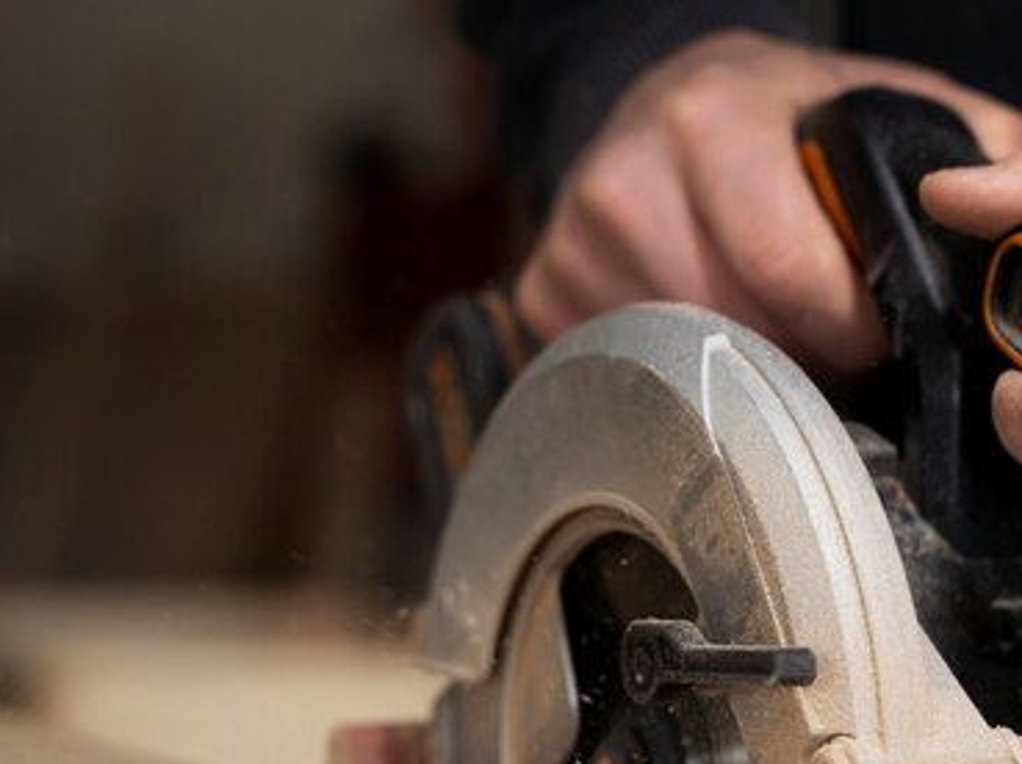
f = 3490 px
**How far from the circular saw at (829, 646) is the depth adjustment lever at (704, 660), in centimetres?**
3.0 cm.

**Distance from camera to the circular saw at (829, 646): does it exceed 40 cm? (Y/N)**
Y.

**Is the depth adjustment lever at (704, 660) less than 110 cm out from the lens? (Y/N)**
Y.

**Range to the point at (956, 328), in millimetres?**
880 mm.

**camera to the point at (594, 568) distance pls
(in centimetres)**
92.9 cm.

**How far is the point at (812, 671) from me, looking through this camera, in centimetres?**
80.6 cm.

